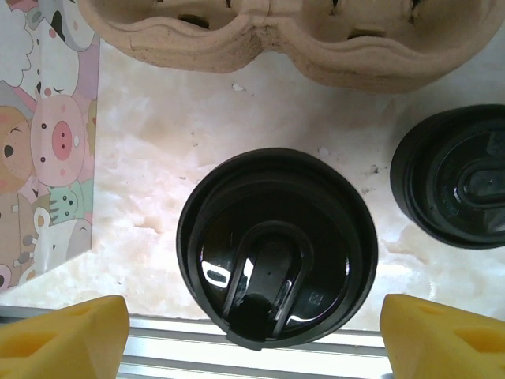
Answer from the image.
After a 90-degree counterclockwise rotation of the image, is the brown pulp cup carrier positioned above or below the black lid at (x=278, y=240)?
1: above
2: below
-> 1
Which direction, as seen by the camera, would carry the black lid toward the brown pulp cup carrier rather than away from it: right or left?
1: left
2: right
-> 2
